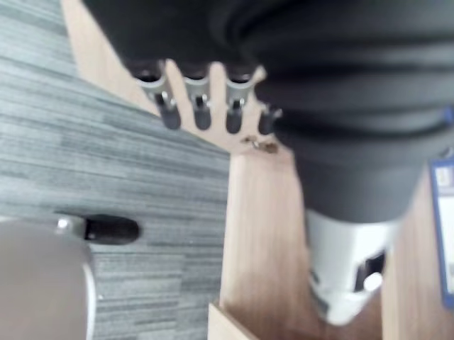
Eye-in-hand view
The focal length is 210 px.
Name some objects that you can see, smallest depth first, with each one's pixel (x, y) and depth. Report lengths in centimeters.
- gray chair: [47, 290], 19.7 cm
- small brown metal object: [269, 147], 57.1 cm

